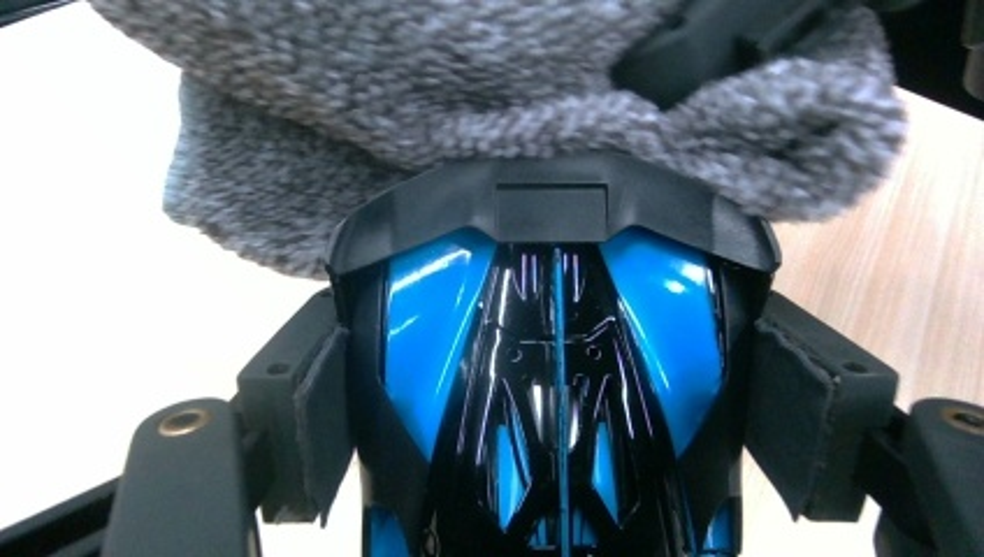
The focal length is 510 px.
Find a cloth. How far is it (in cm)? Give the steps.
Pixel: (346, 91)
Endpoints: (179, 138), (901, 138)
Apparent span = 901 - 179 = 722 px
Actual span ≈ 12.9 cm
Depth = focal length × actual span / apparent span = 510 × 12.9 / 722 = 9.1 cm
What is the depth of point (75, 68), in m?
0.277
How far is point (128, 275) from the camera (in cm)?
20.9
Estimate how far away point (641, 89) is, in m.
0.083
